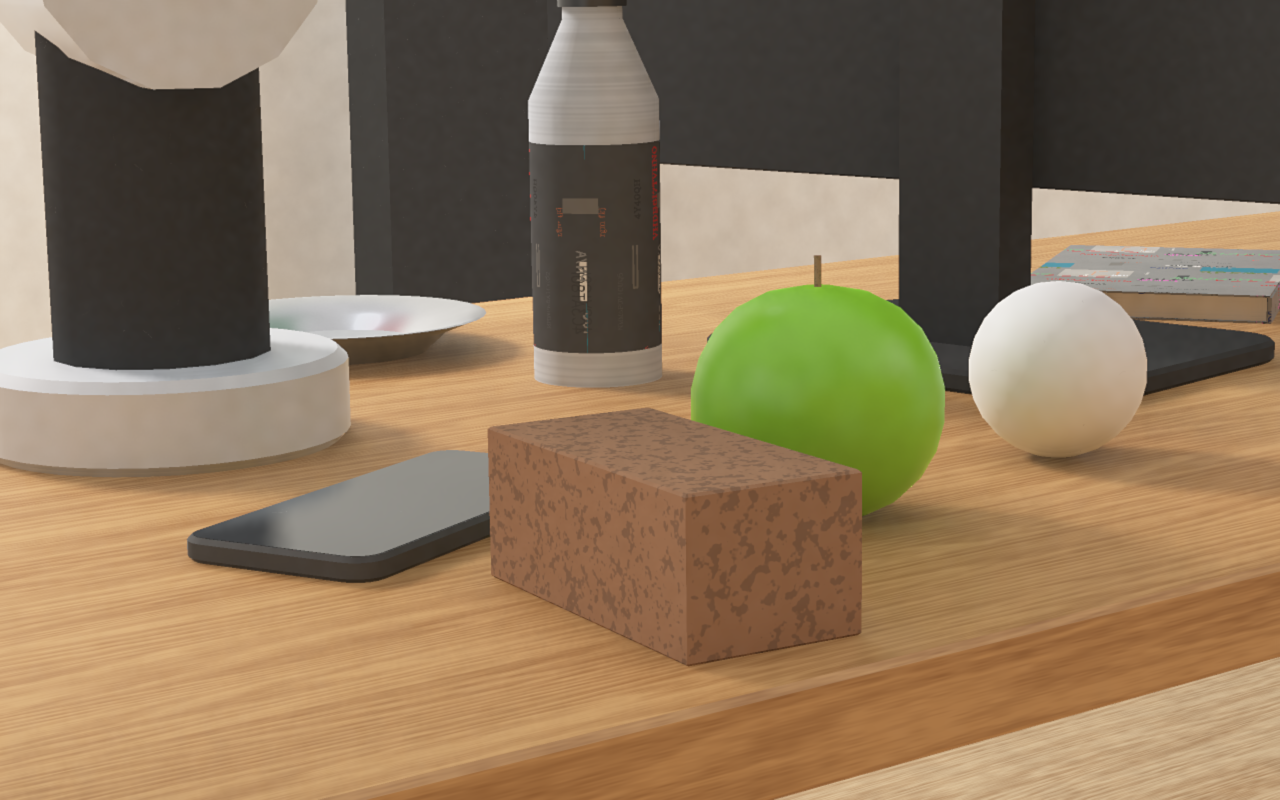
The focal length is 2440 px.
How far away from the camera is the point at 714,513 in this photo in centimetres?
63.7

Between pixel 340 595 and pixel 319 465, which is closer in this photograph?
pixel 340 595

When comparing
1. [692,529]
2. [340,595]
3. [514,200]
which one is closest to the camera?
[692,529]

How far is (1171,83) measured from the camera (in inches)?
40.51

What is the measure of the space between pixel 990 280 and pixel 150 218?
0.380m

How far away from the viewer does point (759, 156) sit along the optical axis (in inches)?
46.85

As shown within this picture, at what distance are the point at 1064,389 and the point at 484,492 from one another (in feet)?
0.691

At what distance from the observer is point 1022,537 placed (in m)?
0.776

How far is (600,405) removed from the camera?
3.323 ft

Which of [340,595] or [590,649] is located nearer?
[590,649]

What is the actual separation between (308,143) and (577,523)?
9.784ft

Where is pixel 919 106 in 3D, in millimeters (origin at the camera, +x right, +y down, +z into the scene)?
(125, -131, 1088)

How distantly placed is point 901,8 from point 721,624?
0.510 metres

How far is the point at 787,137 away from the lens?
117.6 centimetres

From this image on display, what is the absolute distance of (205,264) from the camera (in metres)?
0.905

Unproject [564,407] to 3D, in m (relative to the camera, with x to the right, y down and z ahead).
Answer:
(-0.031, 0.003, 1.009)

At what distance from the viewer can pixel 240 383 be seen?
2.915ft

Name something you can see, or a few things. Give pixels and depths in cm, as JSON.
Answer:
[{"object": "book", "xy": [1175, 281], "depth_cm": 125.9}, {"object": "ball", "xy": [1058, 369], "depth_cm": 86.2}]
